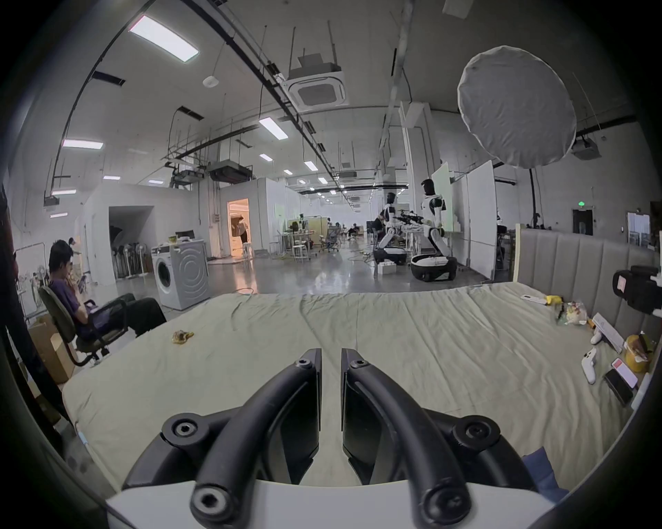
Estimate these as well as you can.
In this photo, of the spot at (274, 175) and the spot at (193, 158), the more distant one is the spot at (274, 175).
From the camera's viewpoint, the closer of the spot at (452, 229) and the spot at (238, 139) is the spot at (452, 229).
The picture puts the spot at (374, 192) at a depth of 22.9 ft.
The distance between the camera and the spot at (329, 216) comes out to 24.3 ft.
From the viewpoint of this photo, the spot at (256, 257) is 21.2 ft away.
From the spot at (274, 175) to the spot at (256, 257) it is 11.7 ft.
